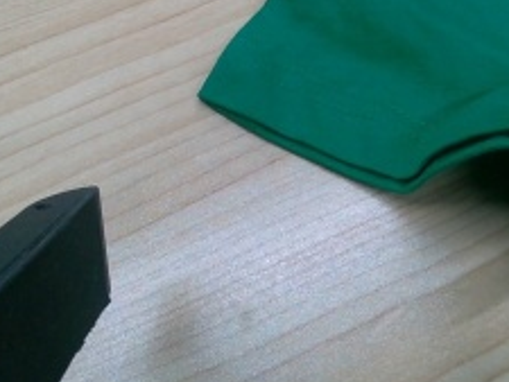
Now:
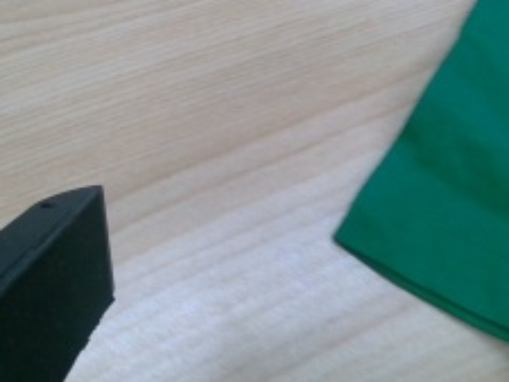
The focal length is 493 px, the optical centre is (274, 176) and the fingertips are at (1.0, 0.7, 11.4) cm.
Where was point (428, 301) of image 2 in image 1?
[297, 154]
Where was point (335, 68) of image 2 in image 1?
out of view
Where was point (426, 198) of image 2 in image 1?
[298, 51]
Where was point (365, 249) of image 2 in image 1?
[231, 104]
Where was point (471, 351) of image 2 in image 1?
[344, 199]
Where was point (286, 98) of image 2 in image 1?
out of view
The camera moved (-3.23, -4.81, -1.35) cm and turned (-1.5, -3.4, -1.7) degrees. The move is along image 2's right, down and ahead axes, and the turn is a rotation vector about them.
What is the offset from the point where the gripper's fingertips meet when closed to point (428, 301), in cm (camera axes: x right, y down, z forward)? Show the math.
Same point in image 1: (297, 154)
Lens distortion: small
With the camera's turn undone = (297, 154) rotated by (1.5, 3.4, 1.7) degrees = (327, 142)
Parallax in y = 142 - 301 = -159 px
Pixels from centre = 142 - 176 = -34 px
Depth = (focal length * move down - pixels from centre * move ahead) / parallax = (493 * (-4.81) - (-34) * (-1.35)) / (-159) = (-2371.33 - 45.9) / (-159) = -2417.23 / (-159) = 15.2 cm
Right of the camera = (x - centre x) * depth / focal length = (428 - 274) * 15.2 / 493 = 4.7 cm
Down from the camera = (y - centre y) * depth / focal length = (301 - 176) * 15.2 / 493 = 3.9 cm
Offset = (right, down, depth) - fingertips = (4.7, 3.9, 15.2) - (1.0, 0.7, 11.4) = (3.7, 3.2, 3.8) cm
Between the fingers? no
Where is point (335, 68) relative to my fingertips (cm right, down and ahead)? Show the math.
Same point in image 1: out of view, so can't triangulate
Estimated depth ~ 18.8 cm
Right of the camera = (x - centre x) * depth / focal length = (335 - 274) * 18.8 / 493 = 2.3 cm
Down from the camera = (y - centre y) * depth / focal length = (68 - 176) * 18.8 / 493 = -4.1 cm
Offset = (right, down, depth) - fingertips = (2.3, -4.1, 18.8) - (1.0, 0.7, 11.4) = (1.3, -4.8, 7.4) cm
Between the fingers? no
